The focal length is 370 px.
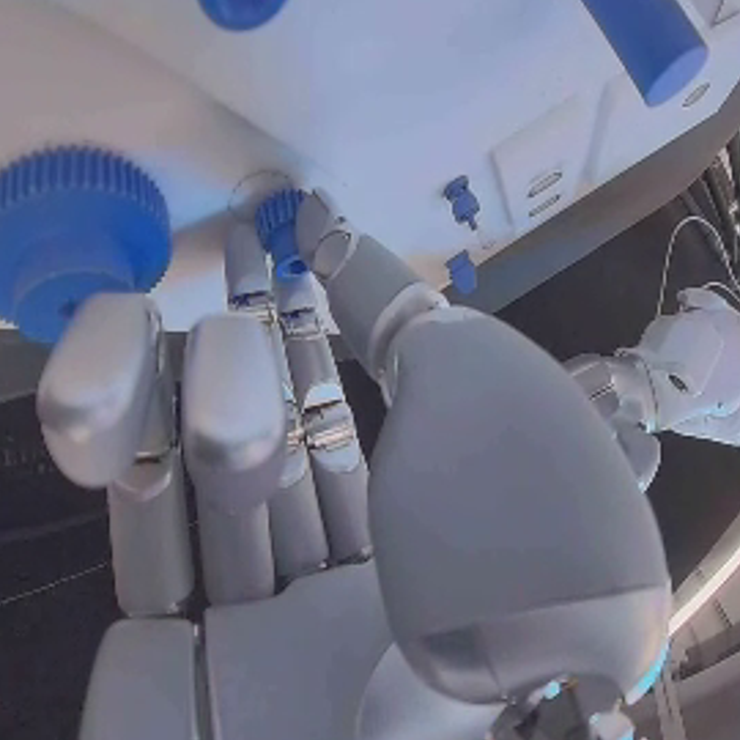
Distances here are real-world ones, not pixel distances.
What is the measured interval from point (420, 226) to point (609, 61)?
117 mm

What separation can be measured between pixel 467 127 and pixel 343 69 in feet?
0.243

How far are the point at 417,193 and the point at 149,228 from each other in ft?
0.380

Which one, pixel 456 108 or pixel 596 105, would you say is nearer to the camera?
pixel 456 108

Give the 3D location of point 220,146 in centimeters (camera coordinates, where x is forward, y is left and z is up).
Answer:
(9.0, 4.2, 4.9)

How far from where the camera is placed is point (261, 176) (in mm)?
109

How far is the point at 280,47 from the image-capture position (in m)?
0.061

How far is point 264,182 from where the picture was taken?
4.40 inches

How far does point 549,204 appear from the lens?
0.751ft

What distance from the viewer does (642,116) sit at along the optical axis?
0.162 metres

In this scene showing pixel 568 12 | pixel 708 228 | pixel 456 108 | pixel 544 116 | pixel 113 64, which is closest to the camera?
pixel 113 64

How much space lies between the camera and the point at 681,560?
38.73 inches

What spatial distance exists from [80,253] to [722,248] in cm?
92.7

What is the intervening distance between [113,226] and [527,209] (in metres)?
0.227

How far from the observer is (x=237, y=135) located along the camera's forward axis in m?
0.090

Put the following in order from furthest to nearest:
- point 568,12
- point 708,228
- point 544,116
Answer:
1. point 708,228
2. point 544,116
3. point 568,12

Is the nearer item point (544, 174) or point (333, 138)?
point (333, 138)

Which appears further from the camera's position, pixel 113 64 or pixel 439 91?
pixel 439 91

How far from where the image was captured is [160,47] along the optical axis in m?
0.048

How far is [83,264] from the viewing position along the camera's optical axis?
2.92 inches

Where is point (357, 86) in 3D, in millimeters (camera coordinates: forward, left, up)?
(81, 4, 56)

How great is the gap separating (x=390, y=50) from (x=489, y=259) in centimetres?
27.3

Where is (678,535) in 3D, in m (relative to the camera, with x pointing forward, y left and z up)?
(0.980, -1.077, -0.493)
